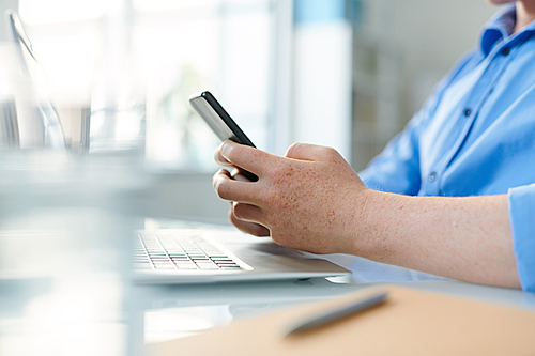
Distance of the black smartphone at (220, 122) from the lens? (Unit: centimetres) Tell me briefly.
Close to 70.2 centimetres.
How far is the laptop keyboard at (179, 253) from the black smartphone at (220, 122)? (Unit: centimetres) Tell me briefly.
Best guess: 14.3 centimetres.
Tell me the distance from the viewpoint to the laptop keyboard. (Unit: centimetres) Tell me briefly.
About 65.6 centimetres.
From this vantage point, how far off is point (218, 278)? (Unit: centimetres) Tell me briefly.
56.7 centimetres or so.
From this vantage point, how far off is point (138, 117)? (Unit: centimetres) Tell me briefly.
Looks like 46.8 centimetres.
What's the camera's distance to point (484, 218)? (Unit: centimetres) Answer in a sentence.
I'd say 60.2 centimetres.
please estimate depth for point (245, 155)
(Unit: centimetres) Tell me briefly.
Looks like 68.0 centimetres.
